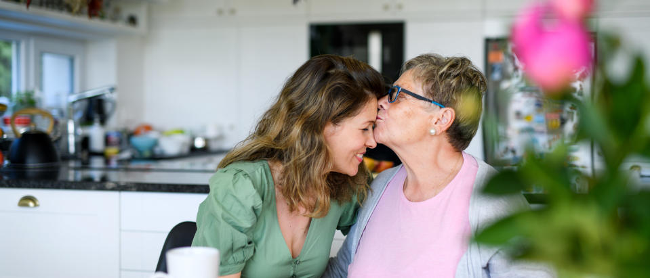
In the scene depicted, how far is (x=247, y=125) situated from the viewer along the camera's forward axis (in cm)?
445

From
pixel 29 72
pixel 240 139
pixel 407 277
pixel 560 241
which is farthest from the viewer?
pixel 240 139

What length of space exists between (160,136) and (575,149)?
3.87m

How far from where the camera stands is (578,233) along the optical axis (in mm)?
374

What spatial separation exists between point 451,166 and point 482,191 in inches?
44.0

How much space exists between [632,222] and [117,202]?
6.68 feet

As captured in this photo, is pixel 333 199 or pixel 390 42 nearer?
pixel 333 199

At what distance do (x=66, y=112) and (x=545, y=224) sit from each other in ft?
12.2

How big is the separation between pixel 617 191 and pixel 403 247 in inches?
41.9

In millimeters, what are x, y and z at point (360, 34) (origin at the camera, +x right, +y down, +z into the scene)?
(270, -804, 4098)

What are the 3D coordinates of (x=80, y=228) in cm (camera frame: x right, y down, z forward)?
(-99, 36, 216)

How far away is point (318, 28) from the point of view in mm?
4191

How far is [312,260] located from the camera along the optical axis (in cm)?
145

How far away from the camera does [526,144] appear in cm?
37

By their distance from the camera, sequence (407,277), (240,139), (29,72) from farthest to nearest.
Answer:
(240,139)
(29,72)
(407,277)

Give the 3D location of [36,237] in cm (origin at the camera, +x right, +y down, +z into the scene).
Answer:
(-118, 40, 219)

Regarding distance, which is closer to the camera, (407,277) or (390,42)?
(407,277)

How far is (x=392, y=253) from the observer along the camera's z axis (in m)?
1.41

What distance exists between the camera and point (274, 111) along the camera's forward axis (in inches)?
57.2

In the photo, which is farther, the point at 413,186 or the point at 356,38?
the point at 356,38

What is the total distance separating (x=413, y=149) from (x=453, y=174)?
0.42 ft

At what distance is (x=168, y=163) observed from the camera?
10.7 ft

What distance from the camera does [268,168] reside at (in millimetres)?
1414
